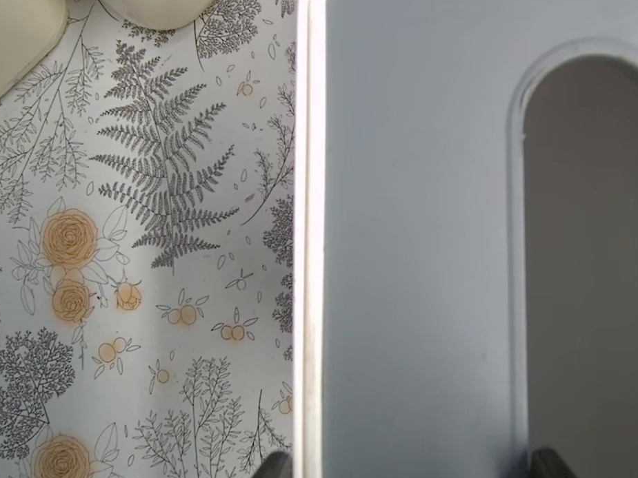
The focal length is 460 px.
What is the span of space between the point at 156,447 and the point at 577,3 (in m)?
0.362

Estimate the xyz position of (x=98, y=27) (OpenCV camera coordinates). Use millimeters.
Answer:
(-156, -147, 366)

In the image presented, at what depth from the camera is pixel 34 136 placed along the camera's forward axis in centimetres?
37.4

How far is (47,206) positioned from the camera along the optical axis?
372 millimetres

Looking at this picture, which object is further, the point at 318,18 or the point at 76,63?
the point at 76,63

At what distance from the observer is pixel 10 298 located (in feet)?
1.234

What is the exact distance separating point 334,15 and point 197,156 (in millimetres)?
277

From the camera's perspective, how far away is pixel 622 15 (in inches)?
3.15

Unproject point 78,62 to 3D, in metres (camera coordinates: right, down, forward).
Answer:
(-0.169, -0.122, 0.369)

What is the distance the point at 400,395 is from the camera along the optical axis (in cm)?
8.7

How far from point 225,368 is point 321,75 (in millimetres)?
288

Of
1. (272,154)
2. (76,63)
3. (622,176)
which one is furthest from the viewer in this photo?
(76,63)

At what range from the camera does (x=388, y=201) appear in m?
0.087

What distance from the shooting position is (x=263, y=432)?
342mm

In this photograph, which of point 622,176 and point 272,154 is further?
point 272,154

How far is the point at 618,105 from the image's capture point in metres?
0.082

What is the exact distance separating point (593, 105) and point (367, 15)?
4.8cm

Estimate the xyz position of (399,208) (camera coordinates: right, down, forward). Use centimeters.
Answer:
(1.6, -0.6, 8.7)

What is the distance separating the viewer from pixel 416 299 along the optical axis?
8.6 cm

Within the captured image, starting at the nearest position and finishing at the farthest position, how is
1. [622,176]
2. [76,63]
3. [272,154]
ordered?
[622,176] → [272,154] → [76,63]

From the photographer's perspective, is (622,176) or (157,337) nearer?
(622,176)

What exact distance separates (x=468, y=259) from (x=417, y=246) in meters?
0.010

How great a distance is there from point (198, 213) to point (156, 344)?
8.9 cm
